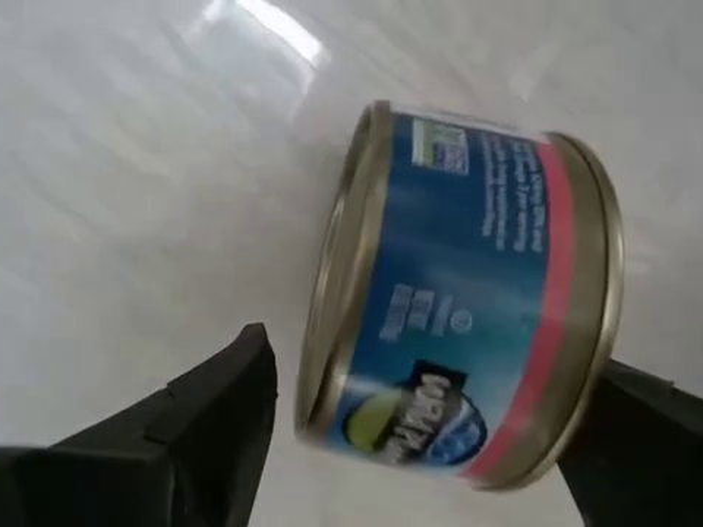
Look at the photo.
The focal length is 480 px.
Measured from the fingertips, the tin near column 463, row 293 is 3.9 centimeters away.
